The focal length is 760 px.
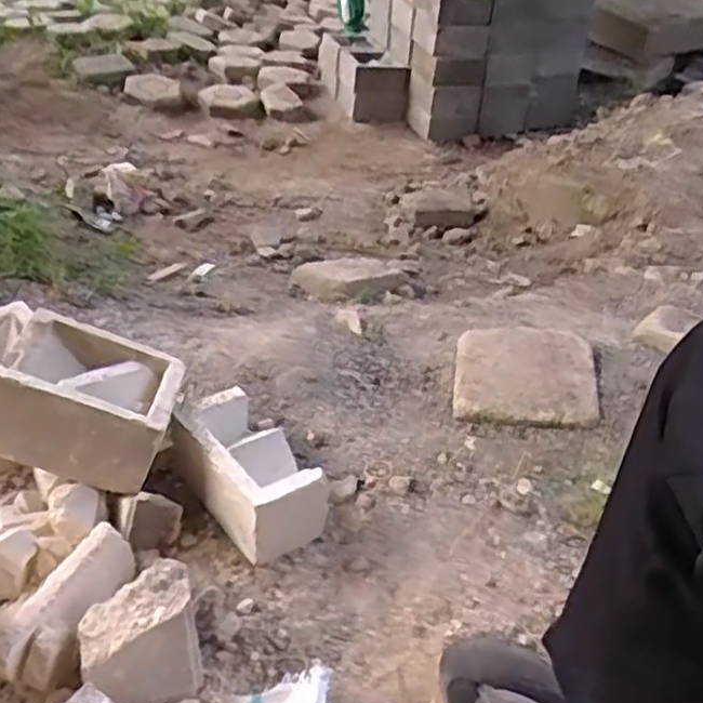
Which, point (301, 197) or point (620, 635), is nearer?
point (620, 635)

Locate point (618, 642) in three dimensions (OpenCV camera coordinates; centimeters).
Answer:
(17.6, 19.2, 49.0)

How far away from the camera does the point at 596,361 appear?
1.11 metres

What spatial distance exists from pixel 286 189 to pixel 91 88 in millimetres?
839

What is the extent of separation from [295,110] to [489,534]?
7.002 ft

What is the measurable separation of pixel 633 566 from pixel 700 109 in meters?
1.94

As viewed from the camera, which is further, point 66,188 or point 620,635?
point 66,188

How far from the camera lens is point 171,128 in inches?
100.89

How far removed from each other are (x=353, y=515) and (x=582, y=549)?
279mm

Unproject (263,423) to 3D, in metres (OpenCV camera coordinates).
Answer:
(-0.121, 0.099, 1.041)

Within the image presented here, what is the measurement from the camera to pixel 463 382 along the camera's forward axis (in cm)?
107.4

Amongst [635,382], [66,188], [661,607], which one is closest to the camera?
[661,607]

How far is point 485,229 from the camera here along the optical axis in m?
2.05

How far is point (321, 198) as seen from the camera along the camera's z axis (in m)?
2.23

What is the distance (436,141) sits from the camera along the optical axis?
2667 mm

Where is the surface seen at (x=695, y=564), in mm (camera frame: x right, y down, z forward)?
(195, 120, 420)

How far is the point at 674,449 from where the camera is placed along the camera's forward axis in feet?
1.39

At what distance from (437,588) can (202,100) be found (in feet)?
7.42

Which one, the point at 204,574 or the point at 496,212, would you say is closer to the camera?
the point at 204,574

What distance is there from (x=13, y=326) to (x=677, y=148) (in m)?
1.58

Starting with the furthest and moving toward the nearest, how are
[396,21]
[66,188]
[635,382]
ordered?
1. [396,21]
2. [66,188]
3. [635,382]

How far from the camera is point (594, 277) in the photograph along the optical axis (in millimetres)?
1546

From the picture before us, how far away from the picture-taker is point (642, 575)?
461 millimetres
